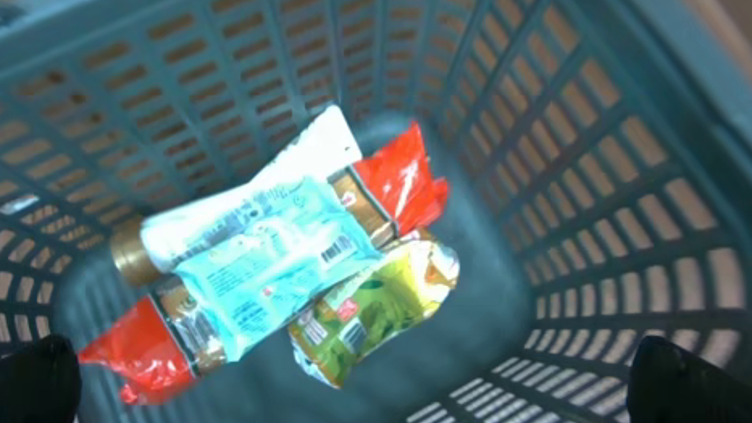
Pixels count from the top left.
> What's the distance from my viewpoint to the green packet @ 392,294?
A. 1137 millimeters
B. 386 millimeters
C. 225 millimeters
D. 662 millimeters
B.
